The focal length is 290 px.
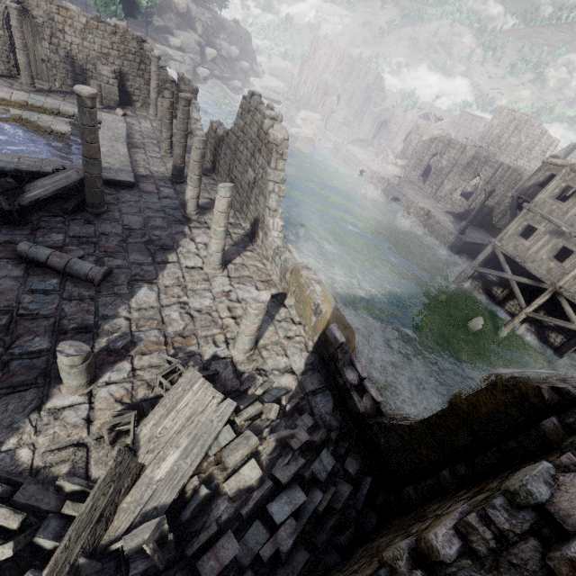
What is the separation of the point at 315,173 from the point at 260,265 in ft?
92.4

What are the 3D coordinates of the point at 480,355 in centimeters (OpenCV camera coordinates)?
(1185, 419, 1777)

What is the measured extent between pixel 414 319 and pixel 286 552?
16254 millimetres

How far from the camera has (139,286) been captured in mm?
9000

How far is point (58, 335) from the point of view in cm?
698

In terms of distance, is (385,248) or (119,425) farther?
(385,248)

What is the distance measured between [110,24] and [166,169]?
40.8 ft

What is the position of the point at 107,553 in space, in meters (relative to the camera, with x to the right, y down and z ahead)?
(-2.90, 4.28, 4.63)

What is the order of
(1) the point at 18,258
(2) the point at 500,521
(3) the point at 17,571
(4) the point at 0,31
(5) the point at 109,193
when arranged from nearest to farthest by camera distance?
(2) the point at 500,521
(3) the point at 17,571
(1) the point at 18,258
(5) the point at 109,193
(4) the point at 0,31

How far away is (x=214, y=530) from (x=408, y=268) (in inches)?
901

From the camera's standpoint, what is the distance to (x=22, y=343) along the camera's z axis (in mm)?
6570

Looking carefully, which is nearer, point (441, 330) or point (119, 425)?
point (119, 425)

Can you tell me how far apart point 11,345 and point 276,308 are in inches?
273

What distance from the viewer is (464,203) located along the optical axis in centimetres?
3341

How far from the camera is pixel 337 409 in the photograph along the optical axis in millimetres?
7969

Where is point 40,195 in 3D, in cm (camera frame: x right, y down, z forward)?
(-833, -310, 967)

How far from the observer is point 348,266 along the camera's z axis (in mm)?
21109

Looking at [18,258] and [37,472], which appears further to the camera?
[18,258]

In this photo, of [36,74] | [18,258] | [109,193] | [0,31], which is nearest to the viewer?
[18,258]

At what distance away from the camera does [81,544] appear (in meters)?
4.41

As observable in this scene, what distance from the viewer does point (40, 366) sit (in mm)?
6340

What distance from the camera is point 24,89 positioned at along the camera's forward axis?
1739 cm

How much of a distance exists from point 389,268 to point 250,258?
1468 centimetres
